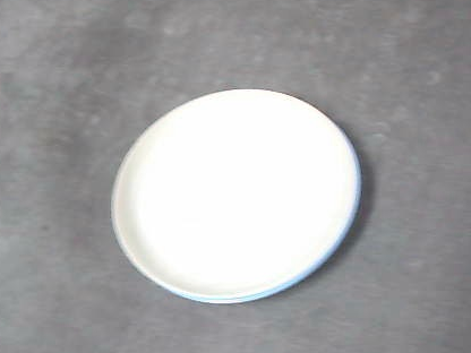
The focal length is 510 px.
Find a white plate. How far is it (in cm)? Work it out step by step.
Pixel: (236, 197)
Edges: (112, 196), (358, 196)
Apparent size = 358 − 112 = 246 px
Real size ≈ 21.8 cm
Distance from the camera = focal length × real size / apparent size = 510 × 21.8 / 246 = 45.2 cm
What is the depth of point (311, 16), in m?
0.520
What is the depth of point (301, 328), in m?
0.390
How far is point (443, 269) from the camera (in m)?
0.372
